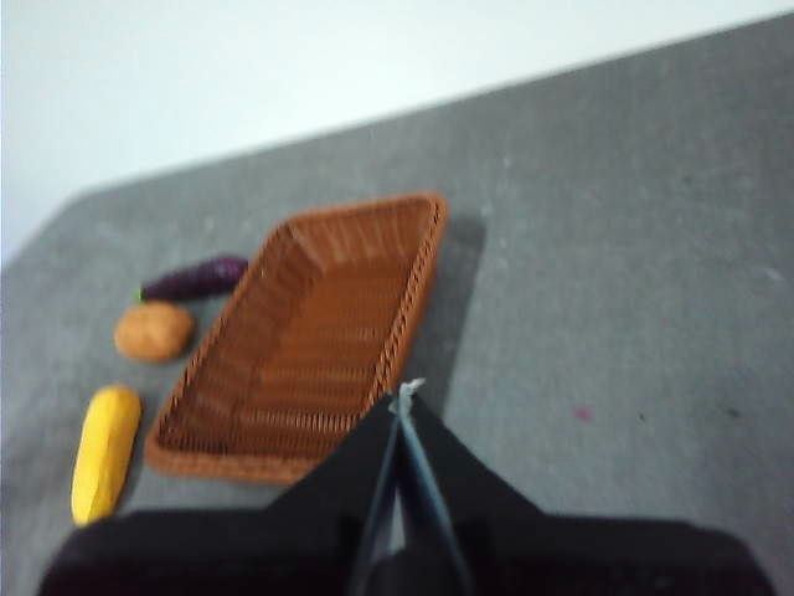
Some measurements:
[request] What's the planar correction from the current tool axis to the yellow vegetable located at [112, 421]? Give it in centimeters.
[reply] left by 25.6, down by 20.7
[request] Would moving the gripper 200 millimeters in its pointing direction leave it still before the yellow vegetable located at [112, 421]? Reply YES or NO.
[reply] YES
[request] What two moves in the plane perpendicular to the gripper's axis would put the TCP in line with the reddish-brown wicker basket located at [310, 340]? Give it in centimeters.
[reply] left by 8.8, down by 15.4
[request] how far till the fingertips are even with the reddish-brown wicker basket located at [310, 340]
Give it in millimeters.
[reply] 353
